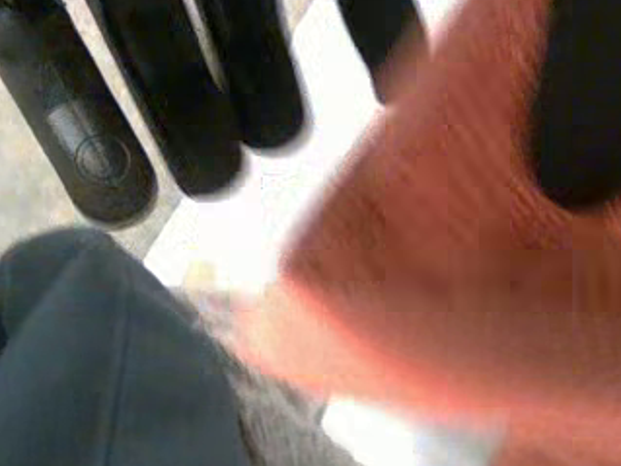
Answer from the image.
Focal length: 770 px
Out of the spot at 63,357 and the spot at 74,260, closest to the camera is the spot at 63,357.
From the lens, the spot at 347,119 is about thirty-nine centimetres away.
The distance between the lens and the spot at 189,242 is fifty centimetres.
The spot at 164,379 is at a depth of nineteen centimetres.
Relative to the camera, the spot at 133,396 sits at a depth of eighteen centimetres.
